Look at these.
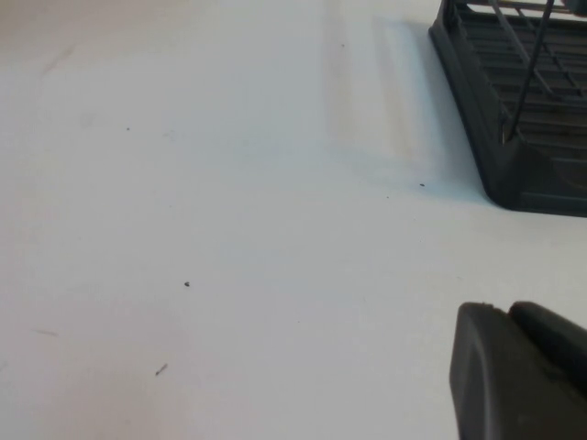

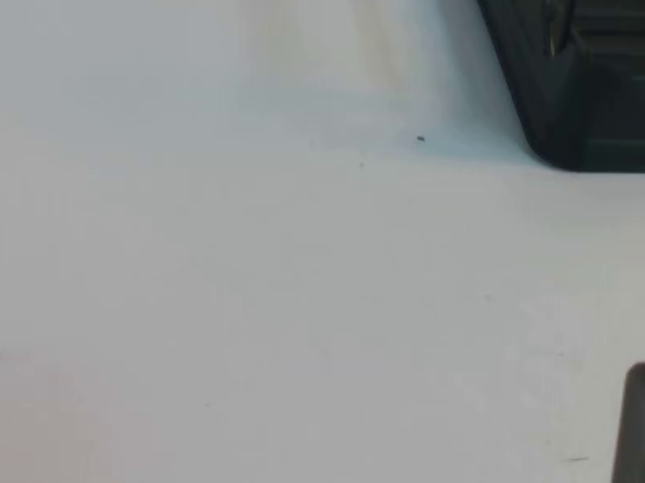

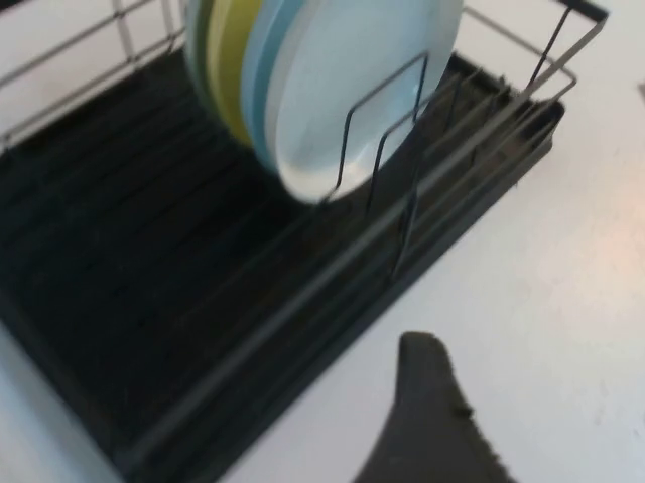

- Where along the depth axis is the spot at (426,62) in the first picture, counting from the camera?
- 54.8 cm
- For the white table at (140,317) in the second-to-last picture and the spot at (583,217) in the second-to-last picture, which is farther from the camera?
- The spot at (583,217) in the second-to-last picture
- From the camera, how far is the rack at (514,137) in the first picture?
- 35.7 cm
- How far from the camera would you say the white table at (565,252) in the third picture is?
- 44.4 cm
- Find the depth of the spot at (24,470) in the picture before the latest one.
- 26.4 cm
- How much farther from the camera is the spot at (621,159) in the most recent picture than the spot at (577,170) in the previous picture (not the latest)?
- 10.9 cm
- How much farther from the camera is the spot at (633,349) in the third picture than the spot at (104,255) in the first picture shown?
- 7.0 cm
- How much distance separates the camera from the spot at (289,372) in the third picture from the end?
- 26.9 cm
